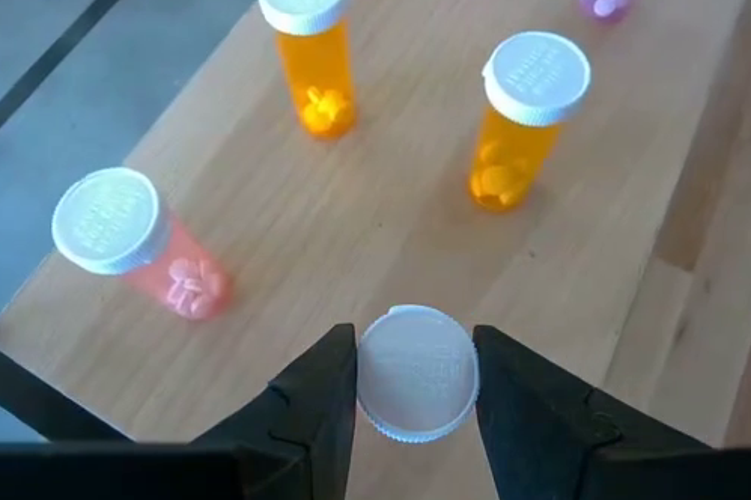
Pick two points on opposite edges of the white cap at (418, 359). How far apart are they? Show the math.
Actual span: about 2.7 cm
Opposite edges: (418, 306), (418, 442)
Span in the image = 442 - 306 = 136 px
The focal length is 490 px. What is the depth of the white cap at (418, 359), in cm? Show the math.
Distance from the camera = focal length * actual span / span in the image = 490 * 2.7 / 136 = 9.7 cm
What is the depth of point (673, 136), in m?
0.188
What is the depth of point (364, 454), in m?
0.152
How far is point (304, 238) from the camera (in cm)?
17.9
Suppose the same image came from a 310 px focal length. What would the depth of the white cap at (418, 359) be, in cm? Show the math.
Distance from the camera = focal length * actual span / span in the image = 310 * 2.7 / 136 = 6.2 cm
